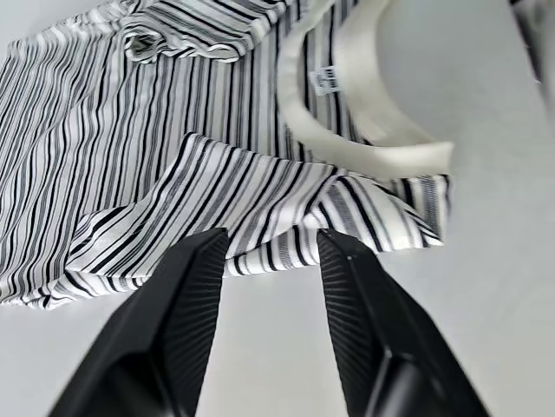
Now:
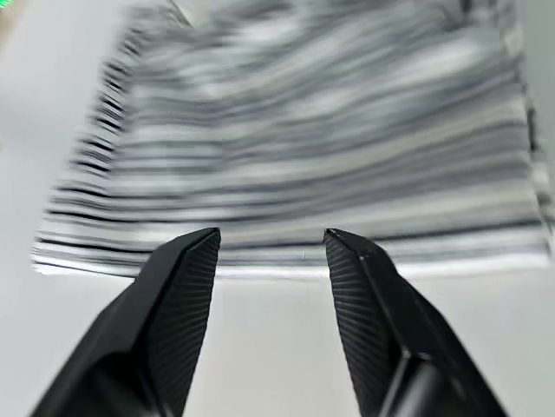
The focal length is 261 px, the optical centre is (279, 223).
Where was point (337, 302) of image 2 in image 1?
on the gripper
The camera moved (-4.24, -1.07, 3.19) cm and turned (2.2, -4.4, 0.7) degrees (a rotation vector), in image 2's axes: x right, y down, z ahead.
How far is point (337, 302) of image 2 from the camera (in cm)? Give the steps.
Match in image 1: it moves with the camera, so can't triangulate
Estimated depth ~ 8.4 cm
